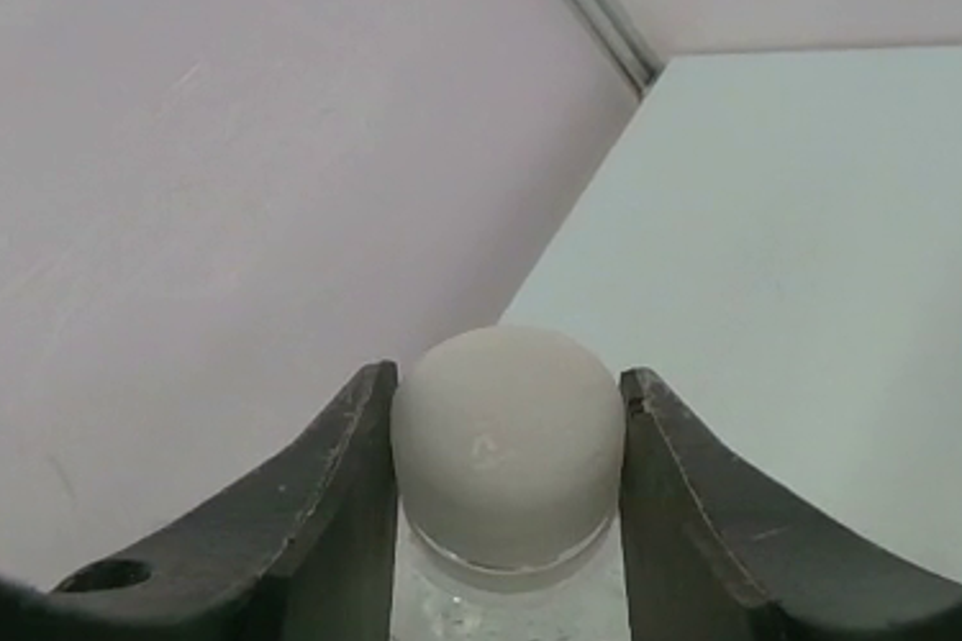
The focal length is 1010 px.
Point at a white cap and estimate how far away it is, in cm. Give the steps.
Pixel: (511, 419)
Opposite edges: (507, 326), (507, 570)
Apparent size = 570 - 326 = 244 px
Actual size ≈ 3.3 cm
Distance from the camera = focal length · actual size / apparent size = 1010 · 3.3 / 244 = 13.7 cm
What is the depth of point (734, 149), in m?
0.856
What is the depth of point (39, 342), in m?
0.714
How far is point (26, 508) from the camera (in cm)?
72.3
